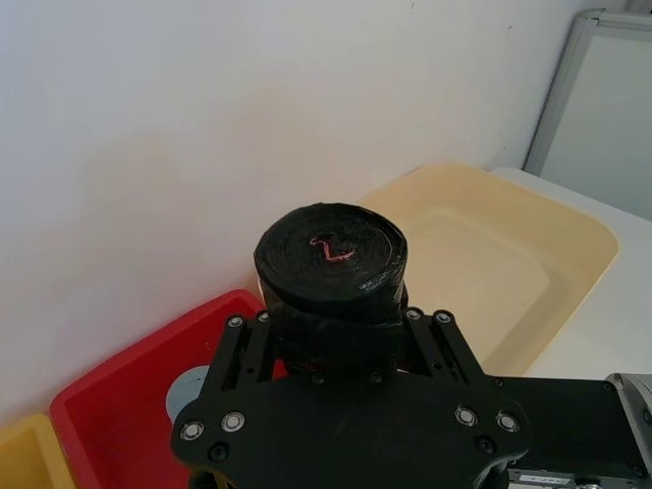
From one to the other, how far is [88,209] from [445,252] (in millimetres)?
415

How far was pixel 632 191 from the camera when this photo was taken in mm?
709

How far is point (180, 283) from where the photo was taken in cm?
36.4

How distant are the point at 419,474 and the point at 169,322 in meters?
0.334

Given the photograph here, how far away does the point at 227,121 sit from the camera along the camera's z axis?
0.321m

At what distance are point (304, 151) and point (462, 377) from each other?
30.7 centimetres

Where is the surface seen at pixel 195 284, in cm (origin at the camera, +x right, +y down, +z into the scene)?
(-12.3, 3.3, 37.6)

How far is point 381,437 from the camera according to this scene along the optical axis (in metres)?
0.095

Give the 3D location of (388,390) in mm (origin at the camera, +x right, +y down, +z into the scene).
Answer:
(17, 38, 107)

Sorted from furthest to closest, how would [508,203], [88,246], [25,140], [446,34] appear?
1. [508,203]
2. [446,34]
3. [88,246]
4. [25,140]

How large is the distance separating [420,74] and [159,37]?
0.998ft

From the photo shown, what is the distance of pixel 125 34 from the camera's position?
0.245m

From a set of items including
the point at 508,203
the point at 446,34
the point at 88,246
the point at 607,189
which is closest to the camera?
the point at 88,246

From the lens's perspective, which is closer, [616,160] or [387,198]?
[387,198]

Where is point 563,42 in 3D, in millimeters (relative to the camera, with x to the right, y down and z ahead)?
(409, -357, 686)

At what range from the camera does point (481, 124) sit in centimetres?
62.0

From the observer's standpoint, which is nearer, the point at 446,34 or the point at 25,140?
the point at 25,140

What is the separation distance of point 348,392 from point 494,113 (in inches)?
25.15

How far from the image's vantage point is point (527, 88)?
2.198 ft

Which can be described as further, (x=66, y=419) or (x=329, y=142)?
(x=329, y=142)

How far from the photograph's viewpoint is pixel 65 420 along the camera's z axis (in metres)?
0.295

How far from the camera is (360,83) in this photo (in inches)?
15.87

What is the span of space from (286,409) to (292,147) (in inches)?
12.23
